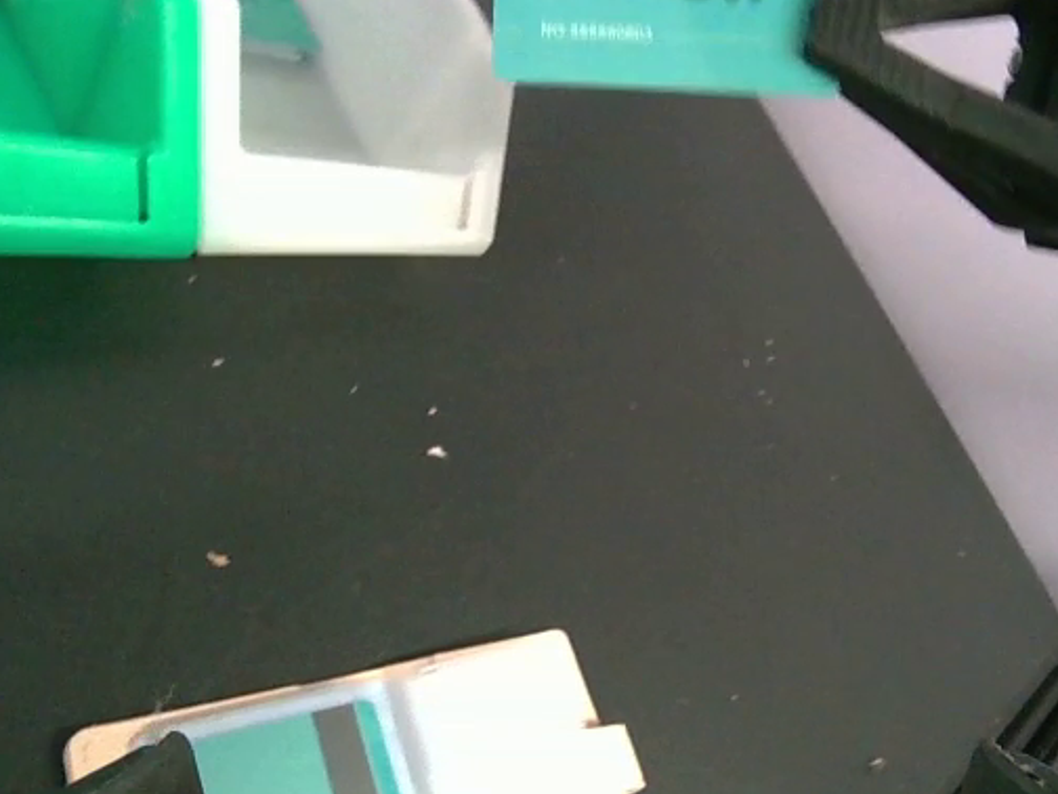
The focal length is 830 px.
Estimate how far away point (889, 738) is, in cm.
40.6
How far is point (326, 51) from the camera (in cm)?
34.9
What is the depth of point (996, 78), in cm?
65.5
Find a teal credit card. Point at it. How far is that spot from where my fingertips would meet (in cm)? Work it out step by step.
Where the fingertips would meet: at (582, 793), depth ≈ 9.6 cm
Teal credit card: at (685, 45), depth ≈ 19.7 cm
Forward = object depth - fingertip depth = 19.7 - 9.6 = 10.1 cm
Right of the fingertips ≈ 2.6 cm
Down from the fingertips ≈ -14.5 cm
Straight-line distance = √(forward² + right² + down²) = √(10.1² + 2.6² + (-14.5)²) = 17.9 cm
